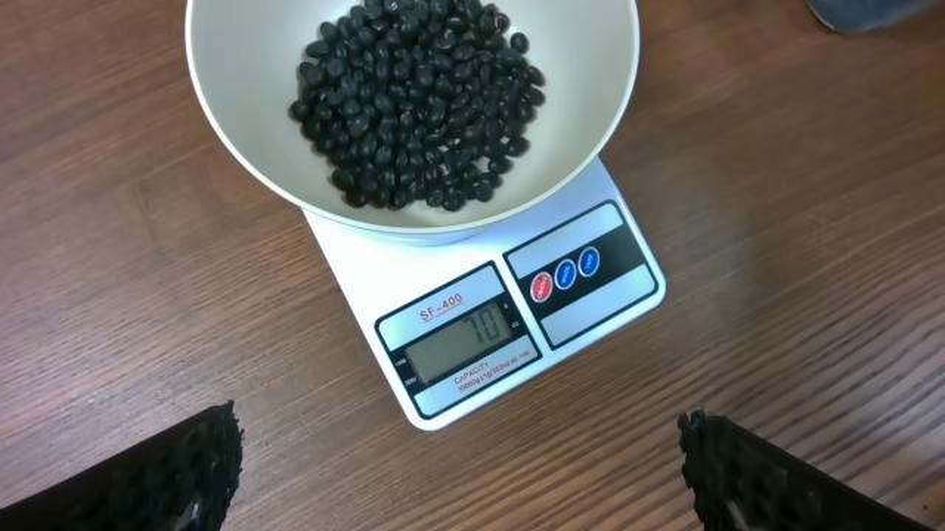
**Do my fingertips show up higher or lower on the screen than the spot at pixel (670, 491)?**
higher

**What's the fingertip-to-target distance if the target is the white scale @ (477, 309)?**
14.7 cm

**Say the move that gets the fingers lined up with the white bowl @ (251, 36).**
9.5 cm to the left, 7.1 cm up

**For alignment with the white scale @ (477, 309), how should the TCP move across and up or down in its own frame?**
0.2 cm to the right, 5.3 cm down

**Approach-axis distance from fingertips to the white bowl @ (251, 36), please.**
15.4 cm

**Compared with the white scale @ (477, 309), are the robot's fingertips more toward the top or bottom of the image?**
bottom

